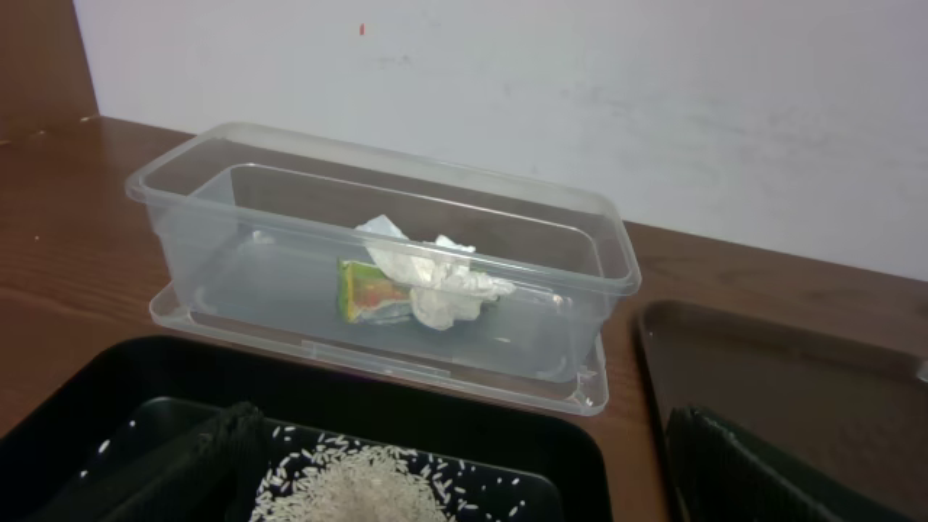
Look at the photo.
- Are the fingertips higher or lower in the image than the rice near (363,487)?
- higher
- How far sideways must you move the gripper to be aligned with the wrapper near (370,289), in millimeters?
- 63 millimeters to the left
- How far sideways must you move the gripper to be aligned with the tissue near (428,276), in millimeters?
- 24 millimeters to the left
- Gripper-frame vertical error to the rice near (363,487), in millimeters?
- 145 millimeters down
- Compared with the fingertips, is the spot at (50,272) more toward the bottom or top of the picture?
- top
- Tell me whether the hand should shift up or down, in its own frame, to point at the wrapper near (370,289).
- down
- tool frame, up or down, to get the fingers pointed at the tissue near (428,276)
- down
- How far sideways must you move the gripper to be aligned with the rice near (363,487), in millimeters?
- 55 millimeters to the left
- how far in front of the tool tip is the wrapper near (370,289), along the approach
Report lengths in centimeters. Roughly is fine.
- around 20 centimeters
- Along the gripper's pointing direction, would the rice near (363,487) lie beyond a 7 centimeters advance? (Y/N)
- Y
